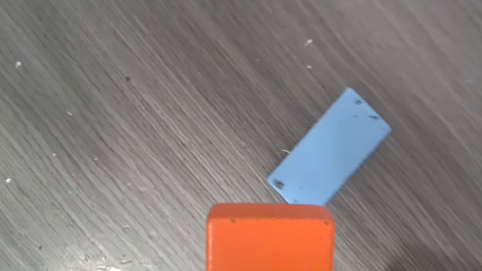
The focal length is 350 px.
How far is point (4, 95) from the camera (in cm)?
18.3
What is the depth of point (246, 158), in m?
0.182
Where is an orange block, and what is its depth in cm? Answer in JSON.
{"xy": [271, 243], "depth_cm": 7.6}
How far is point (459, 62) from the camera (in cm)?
18.1
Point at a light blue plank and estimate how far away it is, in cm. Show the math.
Location: (343, 138)
Edges: (307, 133), (351, 174)
Apparent size = √((351 - 307)² + (174 - 133)²) = 60 px
True size ≈ 2.9 cm
Distance from the camera = focal length · true size / apparent size = 350 · 2.9 / 60 = 16.9 cm
